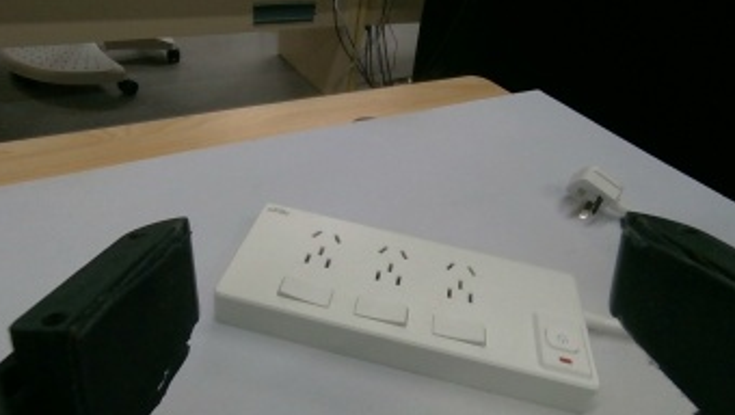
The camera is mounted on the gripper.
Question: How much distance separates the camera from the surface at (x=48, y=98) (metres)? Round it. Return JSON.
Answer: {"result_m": 1.6}

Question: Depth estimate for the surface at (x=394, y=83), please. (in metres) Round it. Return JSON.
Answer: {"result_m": 1.9}

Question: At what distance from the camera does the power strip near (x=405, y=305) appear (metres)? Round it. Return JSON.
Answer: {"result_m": 0.3}

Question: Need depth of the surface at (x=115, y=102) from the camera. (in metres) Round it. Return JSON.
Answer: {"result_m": 1.6}

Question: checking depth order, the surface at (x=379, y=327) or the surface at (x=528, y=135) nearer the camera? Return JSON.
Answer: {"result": "surface at (x=379, y=327)"}

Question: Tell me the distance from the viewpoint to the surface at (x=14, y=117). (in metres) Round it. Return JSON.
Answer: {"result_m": 1.5}

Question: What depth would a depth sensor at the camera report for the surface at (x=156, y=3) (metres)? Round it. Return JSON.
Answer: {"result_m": 1.3}

